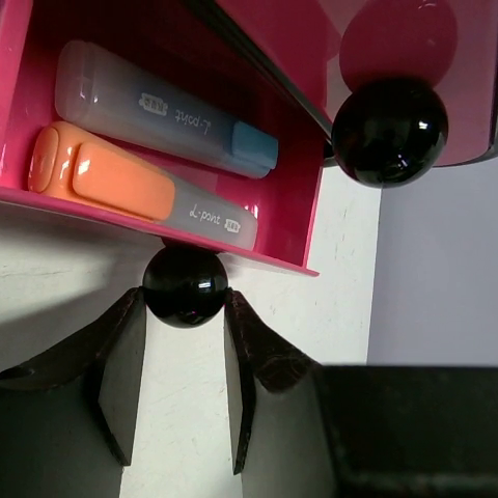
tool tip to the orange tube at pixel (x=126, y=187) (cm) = 4.8
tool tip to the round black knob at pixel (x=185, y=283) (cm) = 1.7
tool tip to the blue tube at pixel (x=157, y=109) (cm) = 6.6
